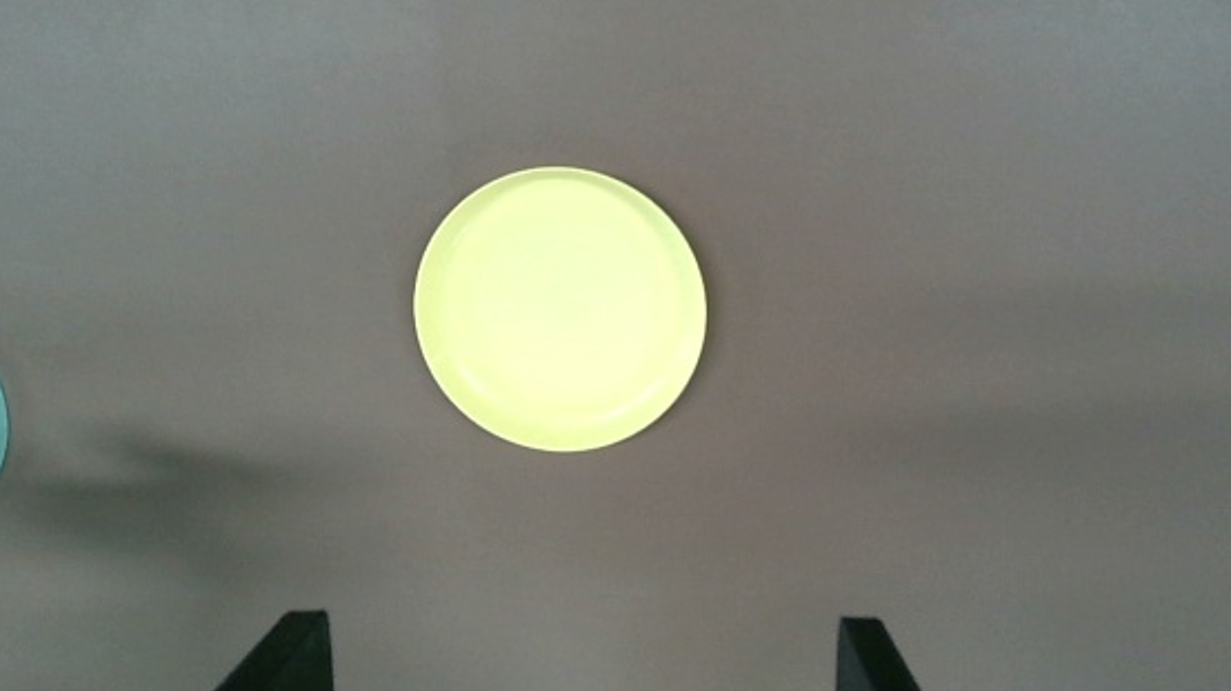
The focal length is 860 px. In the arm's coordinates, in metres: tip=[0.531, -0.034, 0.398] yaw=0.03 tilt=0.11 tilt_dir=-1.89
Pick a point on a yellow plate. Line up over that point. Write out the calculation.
Yellow plate: pixel (558, 301)
Going straight down, the gripper lands at: (650, 281)
Gap right in the picture: about -0.059 m
Gap up in the picture: about -0.012 m
Picture right, in the arm's axes = (cos(yaw), sin(yaw)) = (cos(0.03), sin(0.03)) = (1.000, 0.030)
Picture up, in the arm's axes = (-sin(yaw), cos(yaw)) = (-0.030, 1.000)
Move = gap right * picture right + gap up * picture up = -0.059 * (1.000, 0.030) + (-0.012) * (-0.030, 1.000) = (-0.059, -0.014) m
Goal = tip + move = (0.531, -0.034) + (-0.059, -0.014) = (0.472, -0.048) m
Distance to move = sqrt((-0.059)^2 + (-0.014)^2) = 0.061 m
Lined up to begin with (within 0.02 m)? 0.061 >= 0.02, so no
